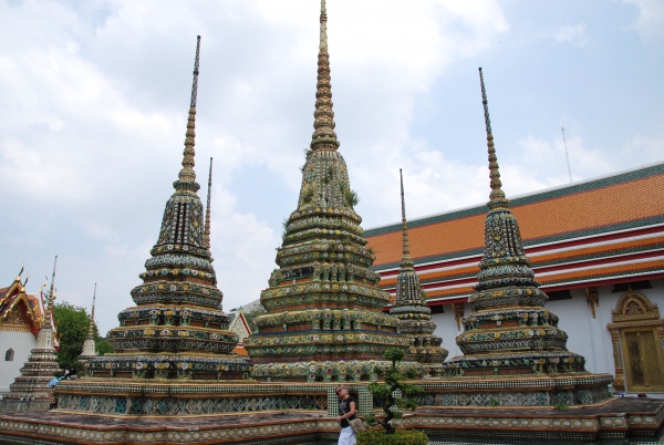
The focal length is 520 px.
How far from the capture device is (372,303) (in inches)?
390

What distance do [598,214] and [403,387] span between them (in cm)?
1761

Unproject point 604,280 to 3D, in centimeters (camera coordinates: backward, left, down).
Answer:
(-1764, -925, 197)

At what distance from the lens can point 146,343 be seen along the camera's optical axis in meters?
7.36

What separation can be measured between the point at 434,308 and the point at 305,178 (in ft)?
45.3

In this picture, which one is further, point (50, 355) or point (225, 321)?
point (50, 355)

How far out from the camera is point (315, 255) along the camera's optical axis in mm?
9727

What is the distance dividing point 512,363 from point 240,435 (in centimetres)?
476

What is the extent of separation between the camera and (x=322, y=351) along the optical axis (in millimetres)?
8727

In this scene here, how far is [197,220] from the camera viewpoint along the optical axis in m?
8.80

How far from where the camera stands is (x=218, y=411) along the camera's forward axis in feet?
23.2

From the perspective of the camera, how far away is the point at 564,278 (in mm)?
18812

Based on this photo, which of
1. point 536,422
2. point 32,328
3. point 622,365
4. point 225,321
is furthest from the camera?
point 32,328

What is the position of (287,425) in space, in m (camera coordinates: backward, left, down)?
(-6.50, 0.56, 2.54)

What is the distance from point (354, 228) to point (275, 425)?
4903 millimetres

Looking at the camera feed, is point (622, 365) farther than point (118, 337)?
Yes

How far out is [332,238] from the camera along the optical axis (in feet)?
33.0

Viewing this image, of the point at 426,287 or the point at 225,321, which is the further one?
the point at 426,287

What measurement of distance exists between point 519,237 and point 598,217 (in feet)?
40.2

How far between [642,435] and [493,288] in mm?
3476

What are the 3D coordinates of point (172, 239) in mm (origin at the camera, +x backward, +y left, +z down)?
(-8500, 2613, 280)

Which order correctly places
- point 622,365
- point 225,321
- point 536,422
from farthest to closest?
point 622,365, point 225,321, point 536,422

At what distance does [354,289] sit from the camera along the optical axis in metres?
9.41
